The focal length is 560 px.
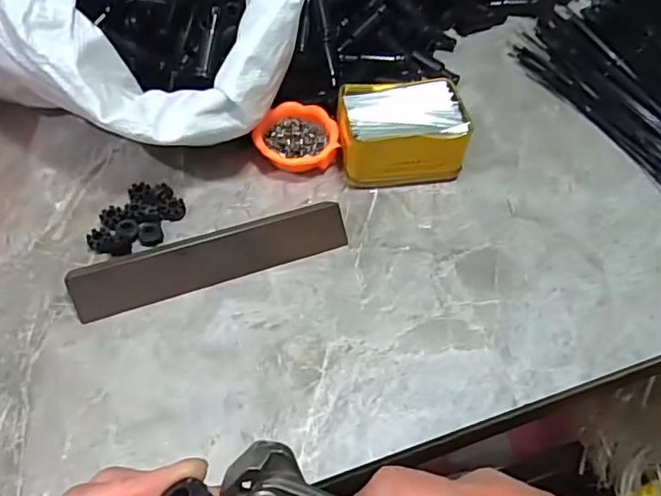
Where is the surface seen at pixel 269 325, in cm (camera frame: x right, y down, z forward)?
(-4.6, 5.9, 42.8)

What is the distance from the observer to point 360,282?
457 millimetres

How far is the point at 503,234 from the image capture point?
498 millimetres

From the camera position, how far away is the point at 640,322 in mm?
451

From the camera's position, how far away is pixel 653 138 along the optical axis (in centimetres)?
57.9

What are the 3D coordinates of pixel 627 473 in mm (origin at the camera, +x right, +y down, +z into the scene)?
(532, 403, 1001)

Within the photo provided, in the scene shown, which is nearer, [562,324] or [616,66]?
[562,324]

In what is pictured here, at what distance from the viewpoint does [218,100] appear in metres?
0.44

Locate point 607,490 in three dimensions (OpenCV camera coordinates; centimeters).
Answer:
(52.2, 45.7, 105.5)

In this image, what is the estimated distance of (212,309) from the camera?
0.43m

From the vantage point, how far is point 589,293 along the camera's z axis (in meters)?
0.46

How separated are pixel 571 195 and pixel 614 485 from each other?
2.461 feet

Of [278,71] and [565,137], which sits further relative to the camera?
[565,137]

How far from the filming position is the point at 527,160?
22.02 inches

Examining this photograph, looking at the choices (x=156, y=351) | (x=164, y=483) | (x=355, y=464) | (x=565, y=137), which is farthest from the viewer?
(x=565, y=137)

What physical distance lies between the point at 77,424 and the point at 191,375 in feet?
0.26

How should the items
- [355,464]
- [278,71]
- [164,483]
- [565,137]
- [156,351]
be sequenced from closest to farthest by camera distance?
[164,483] → [355,464] → [156,351] → [278,71] → [565,137]

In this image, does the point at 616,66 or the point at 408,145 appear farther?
the point at 616,66

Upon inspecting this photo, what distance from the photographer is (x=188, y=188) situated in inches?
19.92

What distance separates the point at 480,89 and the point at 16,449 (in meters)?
0.54

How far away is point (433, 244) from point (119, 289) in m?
0.26

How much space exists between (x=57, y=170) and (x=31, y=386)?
0.678 feet

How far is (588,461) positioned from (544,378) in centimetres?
74.1
